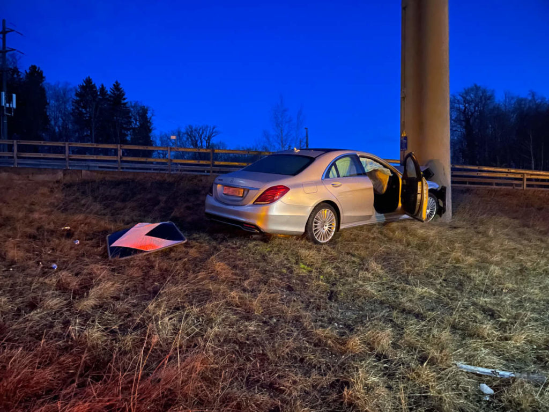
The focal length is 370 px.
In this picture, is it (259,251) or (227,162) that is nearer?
(259,251)

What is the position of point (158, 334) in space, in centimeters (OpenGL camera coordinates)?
(-79, -87, -254)

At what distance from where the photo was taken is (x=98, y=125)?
5634 centimetres

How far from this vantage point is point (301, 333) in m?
2.77

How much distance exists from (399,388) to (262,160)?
4.55 meters

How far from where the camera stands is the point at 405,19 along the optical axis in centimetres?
877

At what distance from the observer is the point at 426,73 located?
835 cm

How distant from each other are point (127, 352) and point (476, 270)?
4.10m

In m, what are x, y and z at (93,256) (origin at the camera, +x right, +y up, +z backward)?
(-2.16, -0.61, -4.46)

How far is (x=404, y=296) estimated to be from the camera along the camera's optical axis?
12.0 ft

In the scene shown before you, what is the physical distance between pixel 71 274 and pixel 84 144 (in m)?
14.1

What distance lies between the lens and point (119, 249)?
4.50 m

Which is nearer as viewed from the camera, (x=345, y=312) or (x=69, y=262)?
(x=345, y=312)

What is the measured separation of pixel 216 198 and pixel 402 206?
10.8ft

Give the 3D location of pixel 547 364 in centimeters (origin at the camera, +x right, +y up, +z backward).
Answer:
(183, -106, -249)

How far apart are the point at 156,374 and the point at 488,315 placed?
2.82m

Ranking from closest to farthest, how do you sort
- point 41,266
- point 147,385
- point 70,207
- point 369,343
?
point 147,385
point 369,343
point 41,266
point 70,207

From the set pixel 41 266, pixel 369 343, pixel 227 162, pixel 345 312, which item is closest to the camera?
pixel 369 343

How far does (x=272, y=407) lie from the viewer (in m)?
1.92

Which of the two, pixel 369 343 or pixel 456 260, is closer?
pixel 369 343

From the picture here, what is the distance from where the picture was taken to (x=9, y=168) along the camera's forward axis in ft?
45.1

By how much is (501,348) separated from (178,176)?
11407 mm

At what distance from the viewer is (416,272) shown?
4.46m
